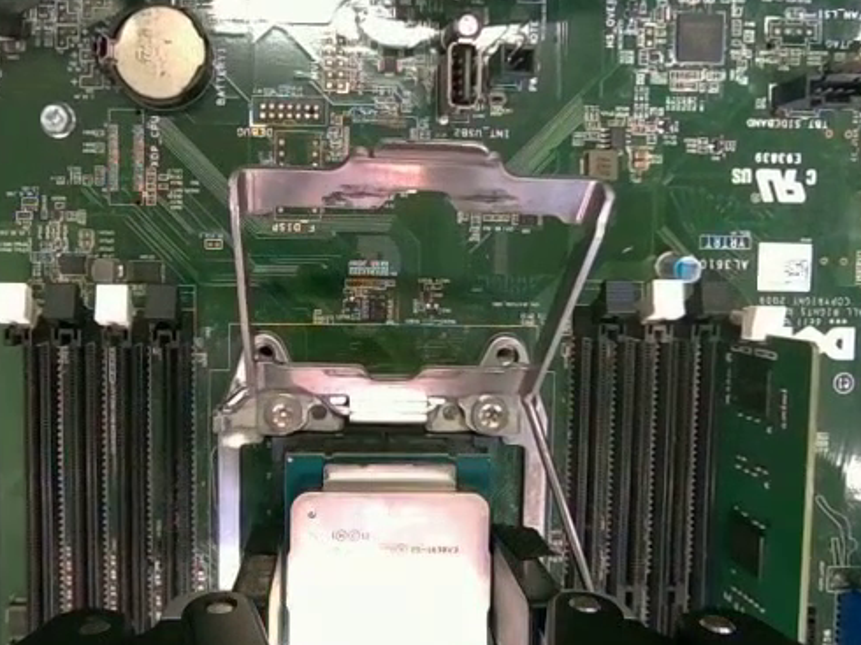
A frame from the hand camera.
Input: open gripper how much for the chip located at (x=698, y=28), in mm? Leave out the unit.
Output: 11
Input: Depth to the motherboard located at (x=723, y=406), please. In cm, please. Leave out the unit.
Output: 15.8
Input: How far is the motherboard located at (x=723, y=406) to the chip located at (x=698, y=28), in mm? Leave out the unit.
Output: 88
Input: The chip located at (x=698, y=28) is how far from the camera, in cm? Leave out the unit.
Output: 16.1
